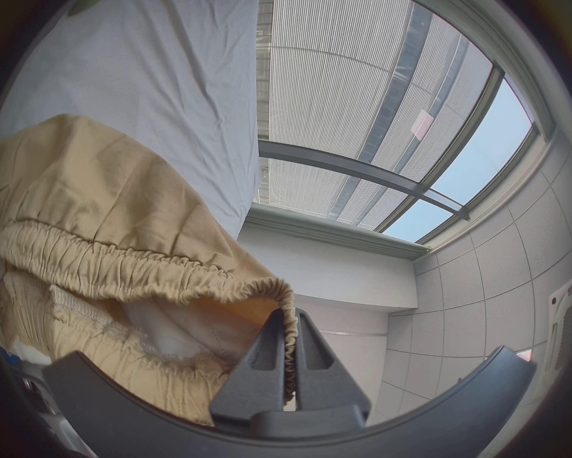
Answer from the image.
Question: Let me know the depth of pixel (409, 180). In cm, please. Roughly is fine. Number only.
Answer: 126

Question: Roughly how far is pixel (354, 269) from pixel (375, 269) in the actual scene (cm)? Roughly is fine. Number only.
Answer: 37

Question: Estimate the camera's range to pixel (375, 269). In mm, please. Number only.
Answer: 2055

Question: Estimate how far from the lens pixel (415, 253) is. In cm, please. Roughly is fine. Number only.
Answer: 199

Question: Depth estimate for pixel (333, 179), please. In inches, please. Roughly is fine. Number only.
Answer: 55

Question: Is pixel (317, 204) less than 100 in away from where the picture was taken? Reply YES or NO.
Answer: YES

